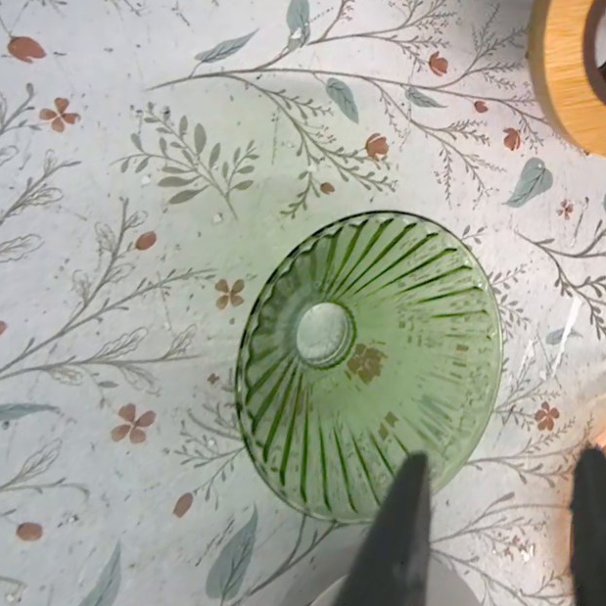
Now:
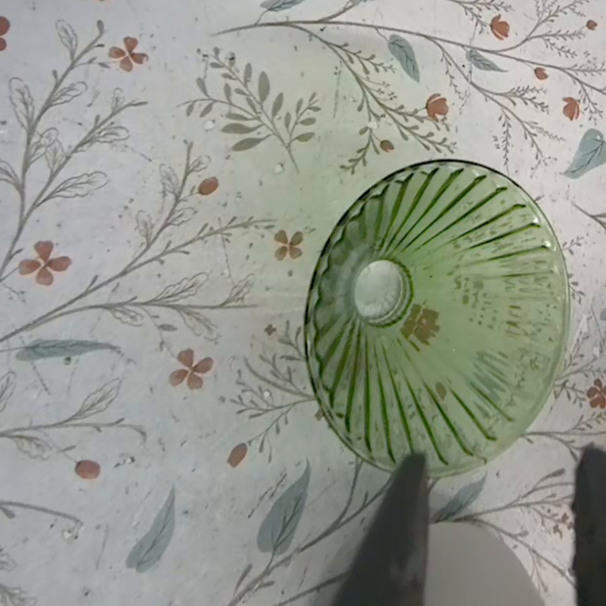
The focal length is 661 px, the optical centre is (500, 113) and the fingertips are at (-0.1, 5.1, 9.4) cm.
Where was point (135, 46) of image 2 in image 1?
[66, 106]
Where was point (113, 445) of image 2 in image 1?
[55, 505]
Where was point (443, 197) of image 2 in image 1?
[378, 243]
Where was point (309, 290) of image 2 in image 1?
[242, 342]
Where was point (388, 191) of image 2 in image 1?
[318, 245]
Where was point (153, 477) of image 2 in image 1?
[97, 533]
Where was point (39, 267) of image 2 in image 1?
out of view
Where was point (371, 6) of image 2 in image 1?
[308, 51]
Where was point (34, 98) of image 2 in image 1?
out of view
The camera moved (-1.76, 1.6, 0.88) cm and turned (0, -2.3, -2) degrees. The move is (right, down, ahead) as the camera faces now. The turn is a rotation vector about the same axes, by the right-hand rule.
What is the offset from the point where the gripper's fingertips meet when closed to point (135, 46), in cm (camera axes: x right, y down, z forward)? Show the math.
In image 1: (66, 106)
Lens distortion: small, but non-square pixels can throw off triangulation
Depth by eye ≈ 25.6 cm
Right of the camera ≈ -14.2 cm
Down from the camera ≈ -2.4 cm
Offset = (right, down, depth) - fingertips = (-14.2, -2.4, 25.6) - (-0.1, 5.1, 9.4) = (-14.1, -7.5, 16.2) cm
Between the fingers? no
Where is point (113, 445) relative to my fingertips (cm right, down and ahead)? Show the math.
In image 1: (55, 505)
Lens distortion: small, but non-square pixels can throw off triangulation
Depth by eye ≈ 23.6 cm
Right of the camera ≈ -13.9 cm
Down from the camera ≈ 11.1 cm
Offset = (right, down, depth) - fingertips = (-13.9, 11.1, 23.6) - (-0.1, 5.1, 9.4) = (-13.8, 6.0, 14.2) cm
Between the fingers? no
